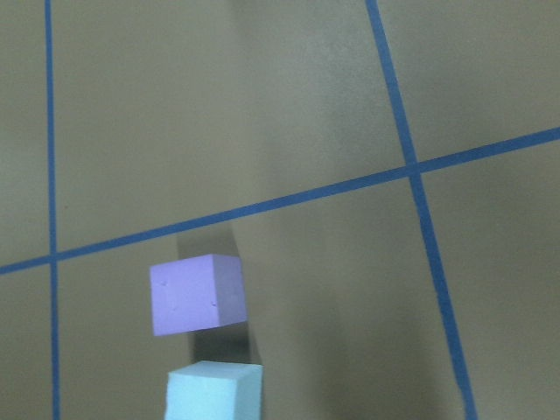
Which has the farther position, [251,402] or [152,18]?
[152,18]

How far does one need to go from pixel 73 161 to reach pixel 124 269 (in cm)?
16.2

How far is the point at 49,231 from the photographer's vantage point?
0.502 m

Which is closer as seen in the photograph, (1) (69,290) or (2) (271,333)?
(2) (271,333)

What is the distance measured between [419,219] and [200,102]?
0.881 ft

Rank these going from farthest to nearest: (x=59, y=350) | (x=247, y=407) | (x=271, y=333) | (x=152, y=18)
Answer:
(x=152, y=18) → (x=59, y=350) → (x=271, y=333) → (x=247, y=407)

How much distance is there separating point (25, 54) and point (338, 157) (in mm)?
482

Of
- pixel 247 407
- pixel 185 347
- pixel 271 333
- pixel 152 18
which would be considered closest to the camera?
pixel 247 407

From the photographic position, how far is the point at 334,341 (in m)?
0.366

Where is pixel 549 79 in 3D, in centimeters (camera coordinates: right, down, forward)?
(23.2, -11.2, 34.6)

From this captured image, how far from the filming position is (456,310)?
0.338 meters

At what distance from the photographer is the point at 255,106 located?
1.427 ft

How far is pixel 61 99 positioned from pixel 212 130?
0.775 ft

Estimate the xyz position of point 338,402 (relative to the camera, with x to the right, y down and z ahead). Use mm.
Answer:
(52, 169, 356)

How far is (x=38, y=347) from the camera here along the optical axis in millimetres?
477

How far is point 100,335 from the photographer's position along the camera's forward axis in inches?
17.72

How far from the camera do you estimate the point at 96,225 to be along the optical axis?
0.479 m

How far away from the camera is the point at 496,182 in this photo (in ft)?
1.134

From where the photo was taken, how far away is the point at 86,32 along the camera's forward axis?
1.762 ft

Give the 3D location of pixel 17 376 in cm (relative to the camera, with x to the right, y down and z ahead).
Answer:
(-31.0, 19.9, 47.9)

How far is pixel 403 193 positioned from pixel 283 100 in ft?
0.519

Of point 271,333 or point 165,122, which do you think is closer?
point 271,333

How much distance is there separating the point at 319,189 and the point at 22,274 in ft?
1.278
